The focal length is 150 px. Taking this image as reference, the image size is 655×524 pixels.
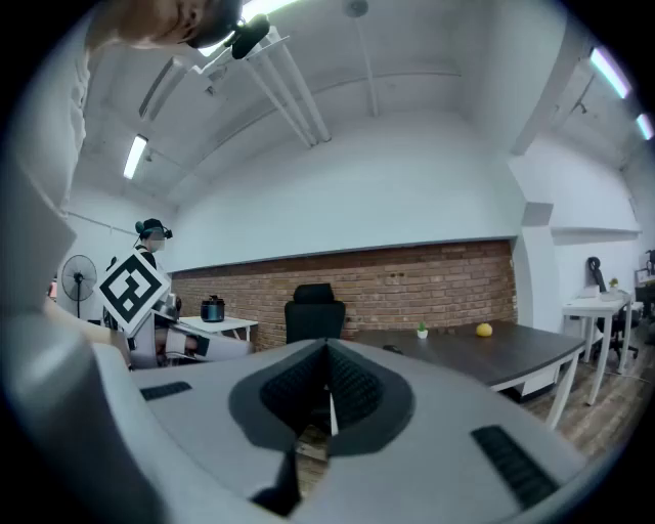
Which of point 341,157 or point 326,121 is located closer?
point 341,157

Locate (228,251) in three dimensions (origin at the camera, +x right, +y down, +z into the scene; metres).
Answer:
(-1.261, -0.130, 1.739)

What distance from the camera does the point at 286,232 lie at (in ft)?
4.801

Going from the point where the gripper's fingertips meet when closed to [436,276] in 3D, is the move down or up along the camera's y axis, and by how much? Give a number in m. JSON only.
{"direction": "down", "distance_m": 0.068}

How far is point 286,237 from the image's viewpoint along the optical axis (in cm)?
145.2

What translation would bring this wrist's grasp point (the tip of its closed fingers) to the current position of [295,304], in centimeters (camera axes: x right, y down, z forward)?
(-27.9, 31.4, 116.1)

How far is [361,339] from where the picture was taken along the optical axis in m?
0.951

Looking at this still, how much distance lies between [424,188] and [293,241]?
124.6 cm

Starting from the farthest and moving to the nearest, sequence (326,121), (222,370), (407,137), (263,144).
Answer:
(263,144), (326,121), (407,137), (222,370)

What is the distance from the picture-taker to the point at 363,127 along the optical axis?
56.29 inches

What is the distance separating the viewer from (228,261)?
1707 millimetres

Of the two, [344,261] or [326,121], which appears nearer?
[344,261]

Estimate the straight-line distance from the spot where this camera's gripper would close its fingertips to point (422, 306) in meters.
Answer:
1.245

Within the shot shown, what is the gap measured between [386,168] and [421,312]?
1283mm

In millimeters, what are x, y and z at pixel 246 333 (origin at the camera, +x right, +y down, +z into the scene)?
(-858, 745, 1403)

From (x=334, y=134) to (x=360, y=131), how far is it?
326 mm

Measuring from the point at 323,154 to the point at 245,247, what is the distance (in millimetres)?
1388

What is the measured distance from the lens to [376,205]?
47.63 inches

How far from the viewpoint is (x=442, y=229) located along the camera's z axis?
0.996 meters

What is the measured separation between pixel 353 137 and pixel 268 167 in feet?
3.768

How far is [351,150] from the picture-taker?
4.613 ft

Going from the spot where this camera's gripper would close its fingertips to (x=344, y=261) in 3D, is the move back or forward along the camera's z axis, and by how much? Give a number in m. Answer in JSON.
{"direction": "forward", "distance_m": 1.242}

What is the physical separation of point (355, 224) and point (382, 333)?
87.7 cm

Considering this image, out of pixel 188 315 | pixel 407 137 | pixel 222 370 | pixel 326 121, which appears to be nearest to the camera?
pixel 222 370

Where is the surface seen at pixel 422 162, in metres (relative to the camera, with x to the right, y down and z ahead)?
(0.855, -0.910, 1.137)

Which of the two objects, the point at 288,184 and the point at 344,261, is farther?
the point at 288,184

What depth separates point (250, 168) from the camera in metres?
1.956
